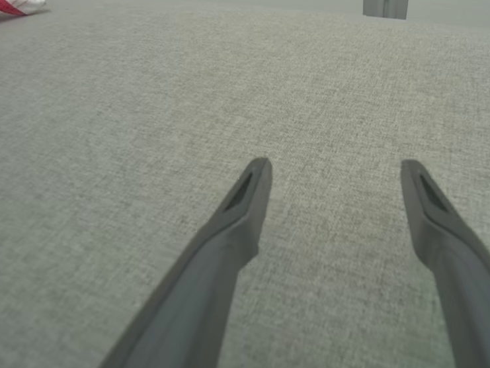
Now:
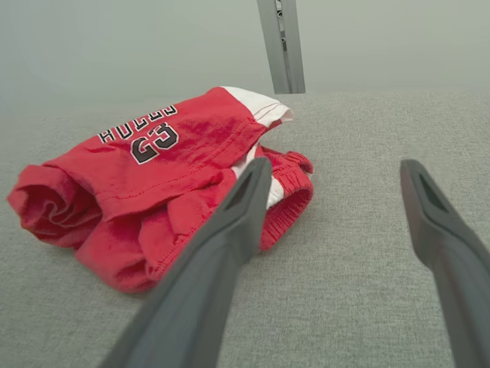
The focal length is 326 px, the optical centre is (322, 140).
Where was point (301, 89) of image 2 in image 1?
[401, 14]
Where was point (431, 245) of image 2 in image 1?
on the gripper
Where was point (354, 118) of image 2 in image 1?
out of view
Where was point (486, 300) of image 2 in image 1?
on the gripper
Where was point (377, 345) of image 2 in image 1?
out of view
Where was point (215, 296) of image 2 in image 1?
on the gripper
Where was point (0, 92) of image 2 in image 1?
out of view
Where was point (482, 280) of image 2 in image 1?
on the gripper
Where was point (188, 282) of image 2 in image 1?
on the gripper
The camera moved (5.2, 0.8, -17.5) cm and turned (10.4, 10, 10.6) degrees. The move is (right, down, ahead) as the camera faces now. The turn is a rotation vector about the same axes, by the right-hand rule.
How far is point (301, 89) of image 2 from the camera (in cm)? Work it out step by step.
Same point in image 1: (401, 14)
Lens distortion: small
Without the rotation = (401, 14) rotated by (-10.4, -10, -10.6) degrees = (323, 74)
Disparity in x = 323 - 301 = 22 px
Pixels from centre = 323 - 322 = 1 px
Depth = (focal length * move right - pixels from centre * move ahead) / disparity = (326 * 5.2 - 1 * (-17.5)) / 22 = (1695.2 - (-17.5)) / 22 = 1712.7 / 22 = 77.9 cm
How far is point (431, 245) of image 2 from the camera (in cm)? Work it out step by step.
Same point in image 1: it moves with the camera, so can't triangulate
Estimated depth: about 7.9 cm
